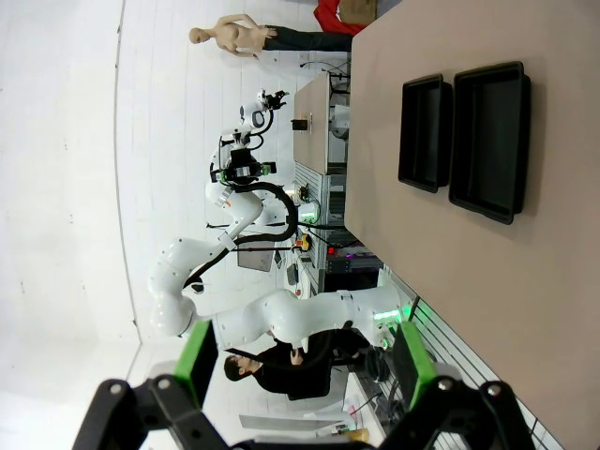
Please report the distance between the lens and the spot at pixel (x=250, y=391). 320.1 cm
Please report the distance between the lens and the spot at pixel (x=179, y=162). 329.1 cm
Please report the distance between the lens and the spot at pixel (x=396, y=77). 65.1 cm
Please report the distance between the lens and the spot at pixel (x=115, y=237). 333.0 cm
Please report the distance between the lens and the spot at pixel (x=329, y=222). 204.3 cm
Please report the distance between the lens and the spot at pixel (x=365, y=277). 272.4 cm
